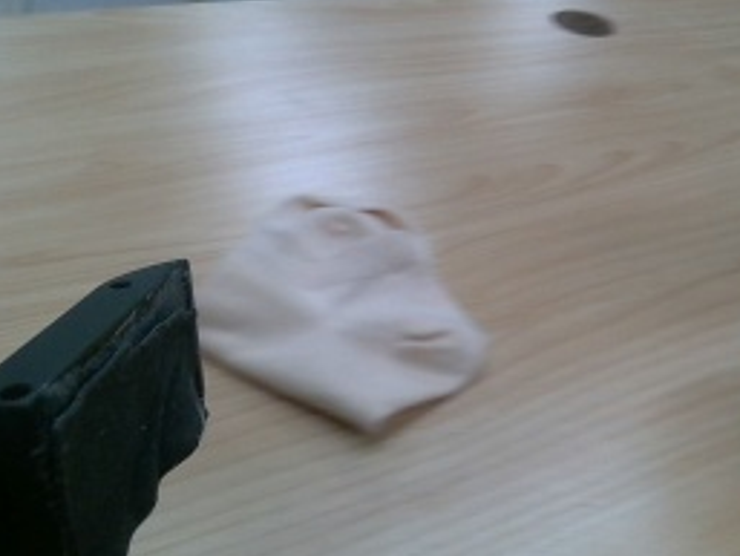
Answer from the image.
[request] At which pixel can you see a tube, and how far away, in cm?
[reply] tube not found
